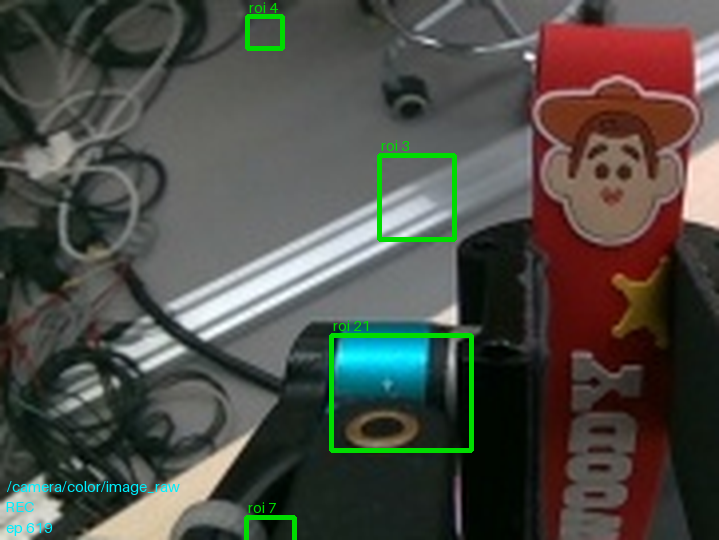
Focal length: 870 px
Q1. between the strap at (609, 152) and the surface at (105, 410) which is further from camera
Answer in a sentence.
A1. When the strap at (609, 152) and the surface at (105, 410) are compared by camera distance, the farther is the surface at (105, 410).

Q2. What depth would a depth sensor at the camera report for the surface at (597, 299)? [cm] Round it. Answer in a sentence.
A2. Along the camera's viewing axis, the surface at (597, 299) is 9 cm out.

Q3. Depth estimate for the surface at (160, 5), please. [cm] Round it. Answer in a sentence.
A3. The z-distance from the camera to the surface at (160, 5) is 151 cm.

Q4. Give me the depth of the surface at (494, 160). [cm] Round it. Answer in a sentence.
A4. Seen from the camera, the surface at (494, 160) lies at a depth of 123 cm.

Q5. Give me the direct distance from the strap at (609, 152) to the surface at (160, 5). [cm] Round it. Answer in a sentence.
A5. Measured in 3D, the distance from the strap at (609, 152) to the surface at (160, 5) is 153 cm.

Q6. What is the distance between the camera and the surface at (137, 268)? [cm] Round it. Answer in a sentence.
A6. The camera sees the surface at (137, 268) at a depth of 127 cm.

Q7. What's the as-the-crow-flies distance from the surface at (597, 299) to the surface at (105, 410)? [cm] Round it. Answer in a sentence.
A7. Between the surface at (597, 299) and the surface at (105, 410), the distance is 111 cm.

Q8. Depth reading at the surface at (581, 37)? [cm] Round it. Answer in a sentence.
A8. The camera sees the surface at (581, 37) at a depth of 9 cm.

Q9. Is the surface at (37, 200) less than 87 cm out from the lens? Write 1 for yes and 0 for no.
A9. 0

